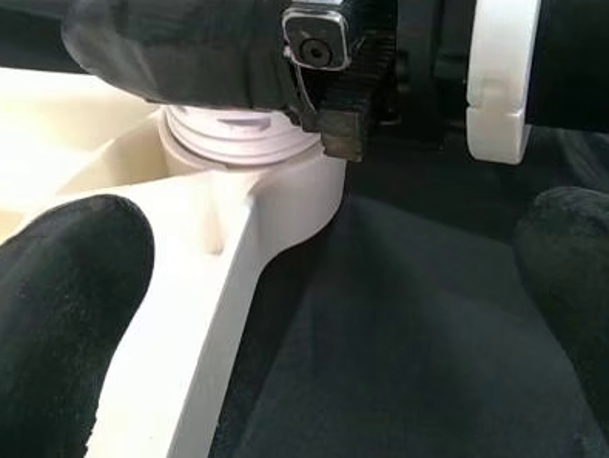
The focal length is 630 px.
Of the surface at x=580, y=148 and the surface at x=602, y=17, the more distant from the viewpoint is the surface at x=580, y=148.
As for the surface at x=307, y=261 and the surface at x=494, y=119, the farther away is the surface at x=307, y=261.
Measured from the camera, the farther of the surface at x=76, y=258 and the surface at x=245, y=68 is the surface at x=245, y=68.
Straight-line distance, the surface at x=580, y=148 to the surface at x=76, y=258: 18.0 cm.
